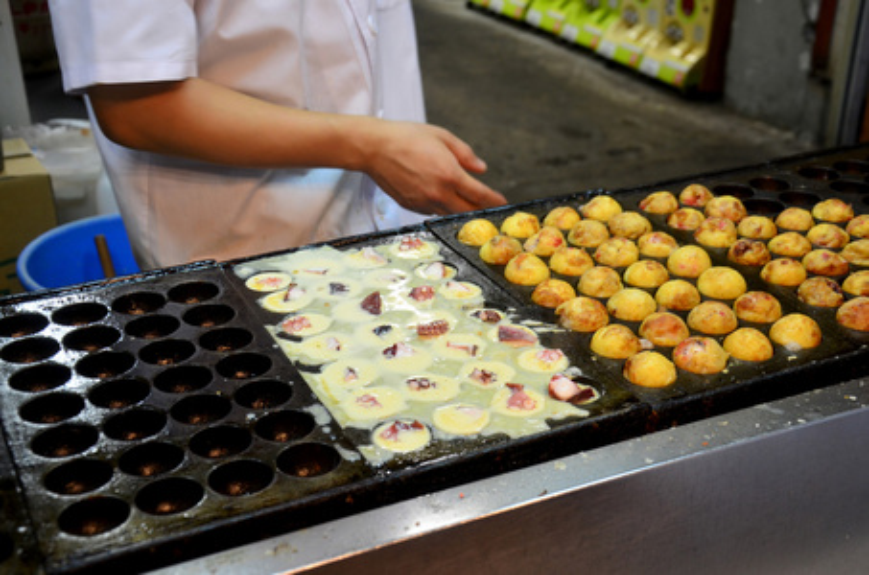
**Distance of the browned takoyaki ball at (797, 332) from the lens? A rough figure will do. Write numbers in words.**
forty-three inches

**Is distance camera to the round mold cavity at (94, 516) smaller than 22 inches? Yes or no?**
no

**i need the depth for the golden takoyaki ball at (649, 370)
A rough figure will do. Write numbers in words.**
forty-two inches

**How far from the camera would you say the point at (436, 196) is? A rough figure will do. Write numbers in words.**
fifty-one inches

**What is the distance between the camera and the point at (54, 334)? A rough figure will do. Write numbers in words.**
forty-three inches

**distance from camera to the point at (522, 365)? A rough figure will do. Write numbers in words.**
forty-three inches

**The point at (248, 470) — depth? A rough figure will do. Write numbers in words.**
thirty-eight inches

